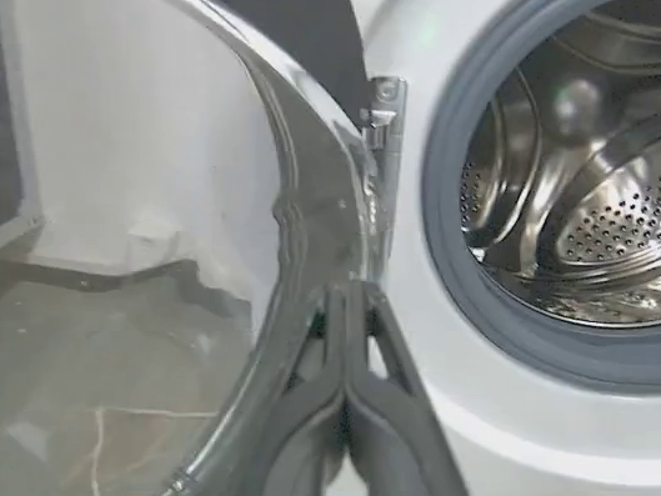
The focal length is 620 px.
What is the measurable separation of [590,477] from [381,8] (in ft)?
1.360

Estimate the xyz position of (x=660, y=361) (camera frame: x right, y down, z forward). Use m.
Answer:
(0.266, 0.092, 0.476)

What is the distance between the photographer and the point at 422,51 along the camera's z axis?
0.426 m

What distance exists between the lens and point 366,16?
1.353 feet

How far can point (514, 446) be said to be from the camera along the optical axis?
51.9cm

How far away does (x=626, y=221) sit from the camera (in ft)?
2.634

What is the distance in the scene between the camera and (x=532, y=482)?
51.9cm

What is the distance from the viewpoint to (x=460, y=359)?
511 millimetres

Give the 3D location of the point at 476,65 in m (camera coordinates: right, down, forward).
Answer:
(0.100, -0.124, 0.418)

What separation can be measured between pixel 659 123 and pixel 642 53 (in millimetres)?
92

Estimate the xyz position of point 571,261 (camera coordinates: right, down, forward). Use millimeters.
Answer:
(338, 20, 842)

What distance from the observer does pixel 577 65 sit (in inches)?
29.41

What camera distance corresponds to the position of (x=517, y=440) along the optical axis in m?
0.523

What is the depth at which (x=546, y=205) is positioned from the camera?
2.691 ft
